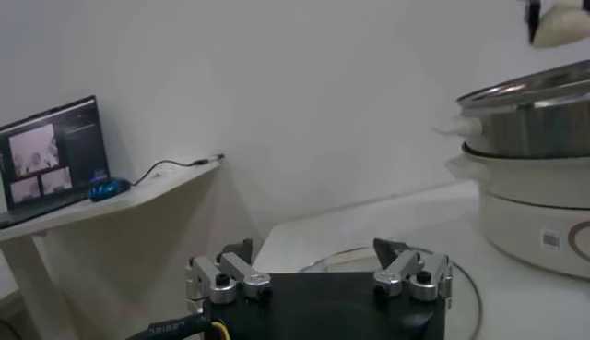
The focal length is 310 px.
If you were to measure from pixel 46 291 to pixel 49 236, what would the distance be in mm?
204

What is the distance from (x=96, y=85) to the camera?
0.820 m

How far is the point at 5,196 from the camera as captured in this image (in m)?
0.844

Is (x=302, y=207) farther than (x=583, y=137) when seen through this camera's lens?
Yes

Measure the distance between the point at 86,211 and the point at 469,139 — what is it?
61.6 cm

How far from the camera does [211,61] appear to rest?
0.763 metres

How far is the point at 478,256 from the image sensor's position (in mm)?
427

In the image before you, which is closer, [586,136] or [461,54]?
[586,136]

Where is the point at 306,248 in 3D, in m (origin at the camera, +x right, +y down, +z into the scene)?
(0.023, 0.148, 0.613)

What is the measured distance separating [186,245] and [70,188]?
13.36 inches

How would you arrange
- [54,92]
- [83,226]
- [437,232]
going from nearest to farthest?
[437,232] < [54,92] < [83,226]

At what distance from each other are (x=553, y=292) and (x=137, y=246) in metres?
0.945

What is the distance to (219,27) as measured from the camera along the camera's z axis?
74.4cm

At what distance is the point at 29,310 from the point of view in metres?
0.785

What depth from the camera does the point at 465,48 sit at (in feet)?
2.229

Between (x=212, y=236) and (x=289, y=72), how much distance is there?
49.3 centimetres

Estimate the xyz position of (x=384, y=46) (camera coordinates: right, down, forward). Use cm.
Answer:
(20.8, -29.7, 70.2)

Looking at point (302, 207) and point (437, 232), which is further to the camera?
point (302, 207)

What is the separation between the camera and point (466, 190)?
68.0 centimetres

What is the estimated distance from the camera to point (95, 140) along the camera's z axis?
2.627 ft

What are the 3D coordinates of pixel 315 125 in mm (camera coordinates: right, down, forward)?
(51, -124, 762)

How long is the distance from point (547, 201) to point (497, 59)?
481 mm

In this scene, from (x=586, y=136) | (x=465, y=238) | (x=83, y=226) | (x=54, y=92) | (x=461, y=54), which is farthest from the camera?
(x=83, y=226)
